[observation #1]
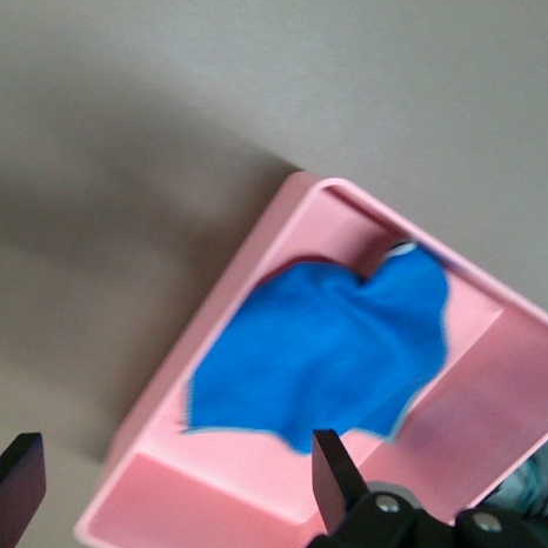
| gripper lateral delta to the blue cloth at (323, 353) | 109 mm to the right |
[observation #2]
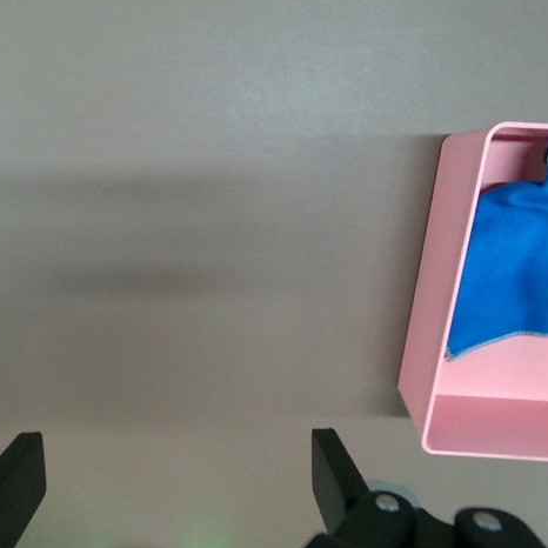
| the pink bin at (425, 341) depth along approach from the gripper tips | 300 mm |
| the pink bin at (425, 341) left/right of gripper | right |
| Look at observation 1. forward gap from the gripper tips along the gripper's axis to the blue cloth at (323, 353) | 215 mm |
